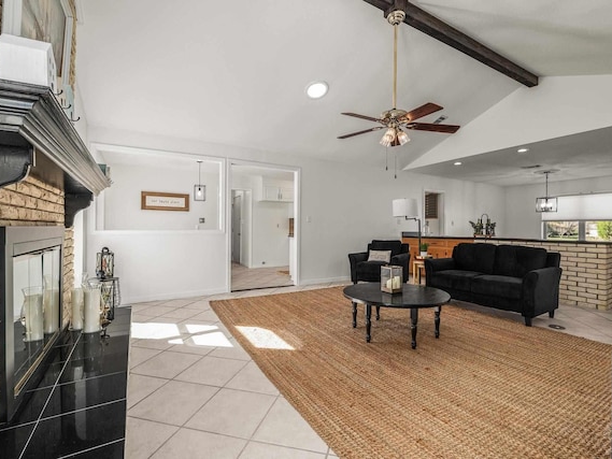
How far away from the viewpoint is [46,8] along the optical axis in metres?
1.54

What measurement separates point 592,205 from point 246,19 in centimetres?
895

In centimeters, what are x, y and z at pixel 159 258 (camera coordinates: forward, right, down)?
(465, -204, 41)

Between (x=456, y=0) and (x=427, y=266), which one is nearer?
(x=456, y=0)

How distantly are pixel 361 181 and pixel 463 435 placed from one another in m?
5.28

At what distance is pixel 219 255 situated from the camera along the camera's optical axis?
5.08 meters

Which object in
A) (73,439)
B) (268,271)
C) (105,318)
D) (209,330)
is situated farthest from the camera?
(268,271)

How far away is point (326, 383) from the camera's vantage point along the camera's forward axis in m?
2.16

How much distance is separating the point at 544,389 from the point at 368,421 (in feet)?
4.02

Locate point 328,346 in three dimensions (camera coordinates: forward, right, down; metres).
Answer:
(2.79, 0.20, 1.01)

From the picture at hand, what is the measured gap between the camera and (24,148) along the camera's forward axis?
931 millimetres

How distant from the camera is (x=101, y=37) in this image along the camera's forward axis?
3.02 m

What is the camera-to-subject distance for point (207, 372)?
7.76 ft

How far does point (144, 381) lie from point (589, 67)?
5.49 m

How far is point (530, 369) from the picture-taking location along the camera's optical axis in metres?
2.30

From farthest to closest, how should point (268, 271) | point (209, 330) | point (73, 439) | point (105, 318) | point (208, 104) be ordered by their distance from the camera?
point (268, 271) > point (208, 104) > point (209, 330) > point (105, 318) > point (73, 439)

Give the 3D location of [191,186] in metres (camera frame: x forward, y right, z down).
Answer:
(7.08, -2.43, -0.92)

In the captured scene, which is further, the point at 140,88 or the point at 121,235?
the point at 121,235

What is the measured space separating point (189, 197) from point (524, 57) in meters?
6.21

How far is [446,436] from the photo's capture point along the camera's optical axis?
158cm

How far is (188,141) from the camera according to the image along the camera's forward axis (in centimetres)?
480

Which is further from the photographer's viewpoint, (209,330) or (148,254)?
(148,254)

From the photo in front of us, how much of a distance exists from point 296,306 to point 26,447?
313 cm
